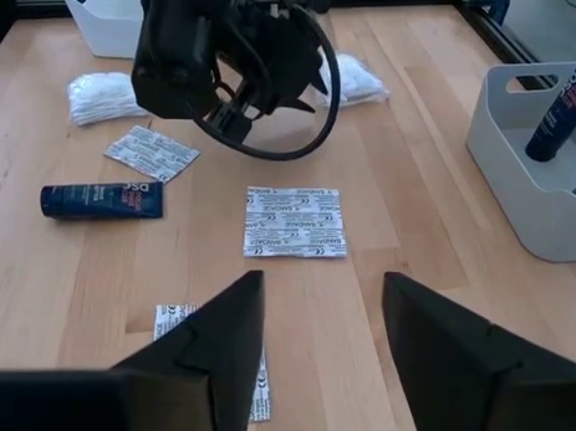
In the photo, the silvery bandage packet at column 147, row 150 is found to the left of the gripper.
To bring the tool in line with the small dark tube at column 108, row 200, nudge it left.
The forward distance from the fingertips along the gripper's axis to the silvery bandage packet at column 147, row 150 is 339 millimeters.
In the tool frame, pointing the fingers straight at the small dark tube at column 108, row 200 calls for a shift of 176 millimeters to the left and 55 millimeters down.
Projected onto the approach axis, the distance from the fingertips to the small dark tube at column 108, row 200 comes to 256 millimeters.
